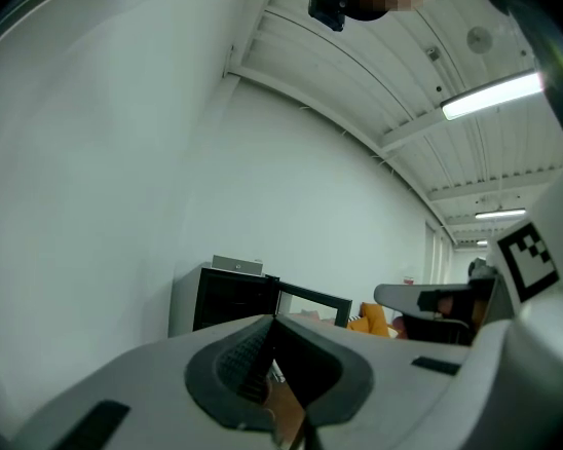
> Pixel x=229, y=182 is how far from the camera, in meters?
About 1.042 meters.
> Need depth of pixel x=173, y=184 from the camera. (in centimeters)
The depth is 82.6 centimeters.
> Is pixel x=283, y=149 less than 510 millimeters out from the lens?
nope
